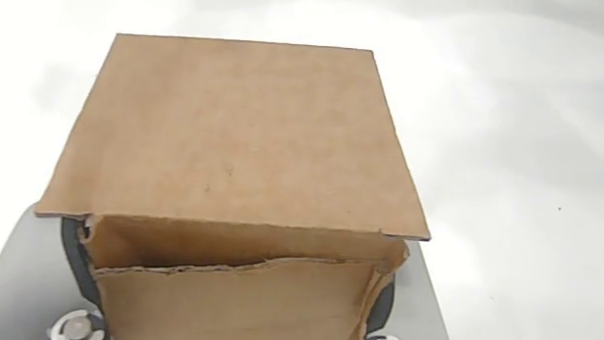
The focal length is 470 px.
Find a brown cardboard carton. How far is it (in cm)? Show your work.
Pixel: (241, 184)
Edge pixels: (36, 208), (424, 218)
Size in the image = √((424 - 36)² + (218 - 208)²) = 388 px
True size ≈ 8.2 cm
Distance from the camera = focal length · true size / size in the image = 470 · 8.2 / 388 = 9.9 cm
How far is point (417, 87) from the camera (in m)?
0.318
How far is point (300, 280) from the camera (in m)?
0.106
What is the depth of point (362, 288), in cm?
10.9
